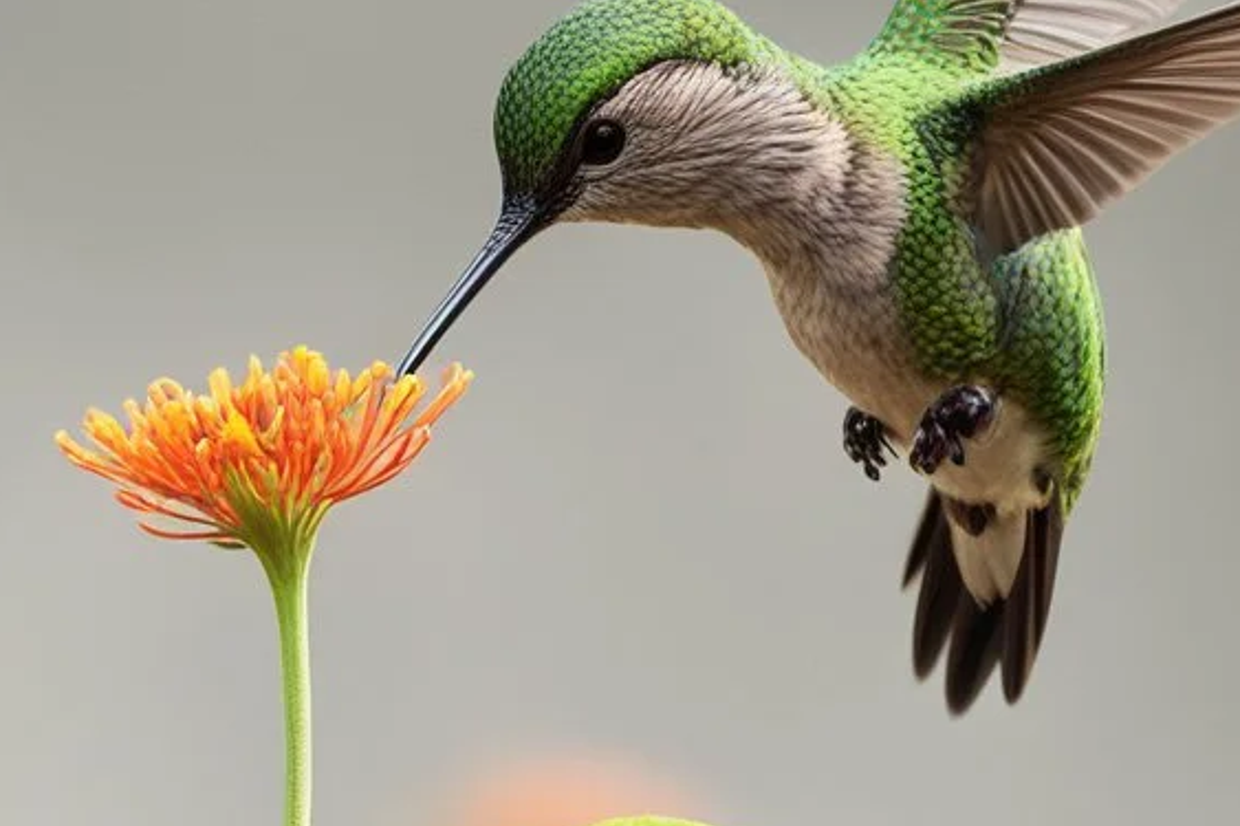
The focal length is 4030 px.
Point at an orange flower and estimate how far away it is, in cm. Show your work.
Location: (260, 446)
Edges: (67, 457), (452, 401)
Span in pixels = √((452 - 67)² + (457 - 401)²) = 389 px
Real span ≈ 2.9 cm
Depth = focal length × real span / span in pixels = 4030 × 2.9 / 389 = 30.0 cm
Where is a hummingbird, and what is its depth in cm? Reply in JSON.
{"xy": [976, 155], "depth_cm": 37.5}
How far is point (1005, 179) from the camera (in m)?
0.375
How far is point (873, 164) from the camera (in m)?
0.363
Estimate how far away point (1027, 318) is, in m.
0.385
